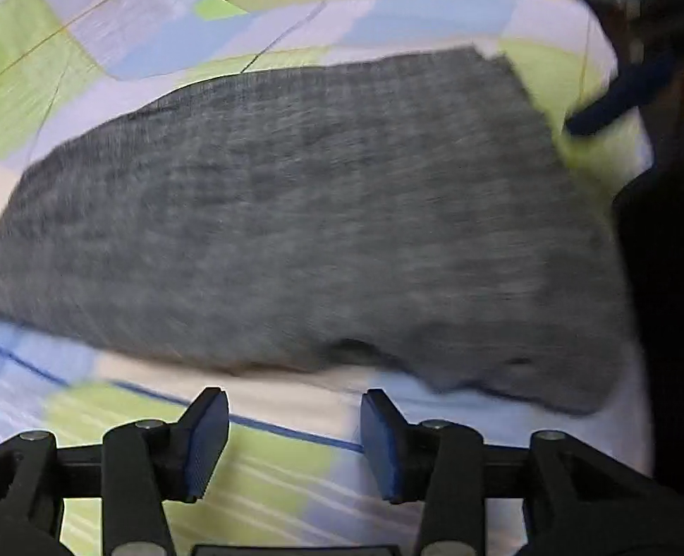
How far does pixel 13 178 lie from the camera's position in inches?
16.57

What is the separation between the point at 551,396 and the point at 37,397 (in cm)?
23.8

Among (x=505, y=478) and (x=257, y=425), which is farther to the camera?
(x=257, y=425)

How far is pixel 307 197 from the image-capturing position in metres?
0.248

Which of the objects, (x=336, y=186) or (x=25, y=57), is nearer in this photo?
(x=336, y=186)

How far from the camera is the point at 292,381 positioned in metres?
0.194

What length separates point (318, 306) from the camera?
203 mm

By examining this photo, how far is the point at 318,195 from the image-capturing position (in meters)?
0.247

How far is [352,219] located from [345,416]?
3.59 inches

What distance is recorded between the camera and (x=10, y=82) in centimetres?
44.0

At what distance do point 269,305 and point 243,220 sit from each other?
55mm

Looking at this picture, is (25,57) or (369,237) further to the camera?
(25,57)

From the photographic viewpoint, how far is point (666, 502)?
2.55 inches

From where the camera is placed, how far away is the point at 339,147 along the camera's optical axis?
0.270 m

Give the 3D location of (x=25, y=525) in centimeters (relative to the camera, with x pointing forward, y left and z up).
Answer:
(5.7, 4.3, -3.5)

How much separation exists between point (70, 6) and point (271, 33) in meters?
0.246

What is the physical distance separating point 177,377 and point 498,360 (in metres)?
0.129

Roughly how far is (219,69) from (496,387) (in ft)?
1.302

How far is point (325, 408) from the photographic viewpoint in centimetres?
18.3

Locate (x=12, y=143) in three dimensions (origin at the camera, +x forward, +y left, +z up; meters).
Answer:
(0.447, 0.333, 0.139)

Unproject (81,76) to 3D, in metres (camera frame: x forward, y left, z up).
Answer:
(0.504, 0.287, 0.227)

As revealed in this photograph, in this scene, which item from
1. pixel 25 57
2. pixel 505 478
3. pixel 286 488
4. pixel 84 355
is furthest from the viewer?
pixel 25 57

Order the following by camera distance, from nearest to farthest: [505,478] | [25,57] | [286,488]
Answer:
[505,478], [286,488], [25,57]
